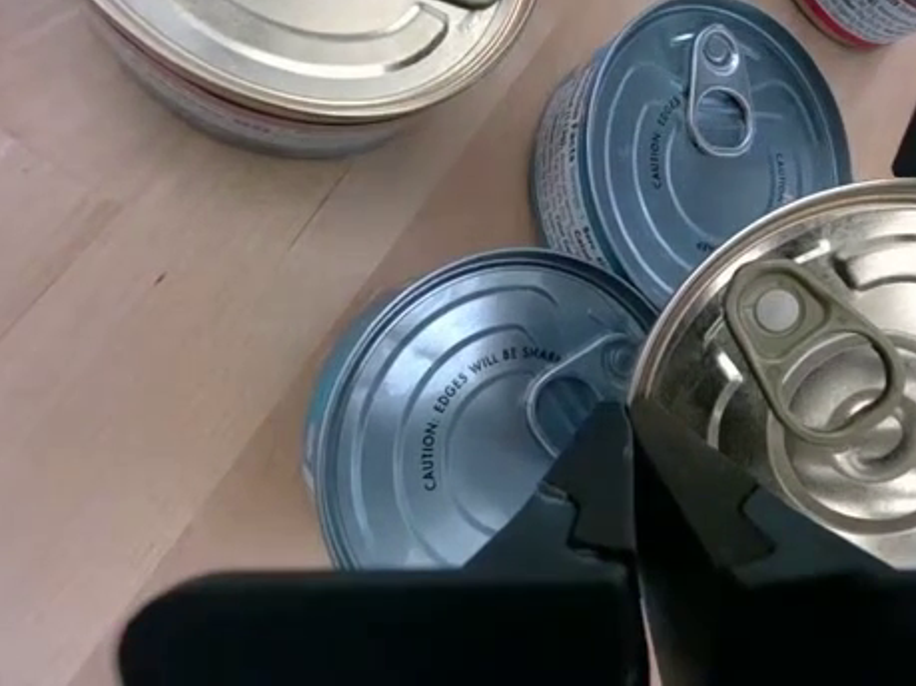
Which image half, right or left, should the arm drop a lid in so it shares a side with the part of the silver-topped tin located at 911,347?
Right
Cutting the print down the middle and keeping only the left piece, would you still have most of the silver-topped tin located at 911,347?
No
